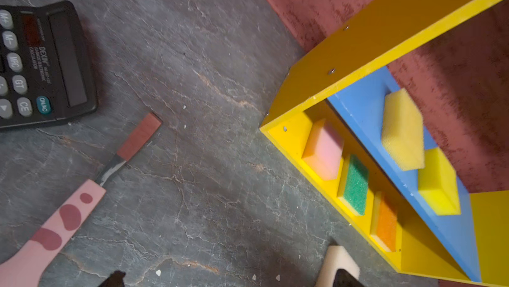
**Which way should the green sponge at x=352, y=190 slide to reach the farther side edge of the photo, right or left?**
left

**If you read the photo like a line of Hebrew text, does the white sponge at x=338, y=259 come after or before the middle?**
before

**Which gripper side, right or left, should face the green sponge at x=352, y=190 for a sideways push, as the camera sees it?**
right

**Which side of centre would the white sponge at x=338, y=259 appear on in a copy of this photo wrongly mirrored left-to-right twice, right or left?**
right

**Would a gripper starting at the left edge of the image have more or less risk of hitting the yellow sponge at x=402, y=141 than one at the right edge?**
less

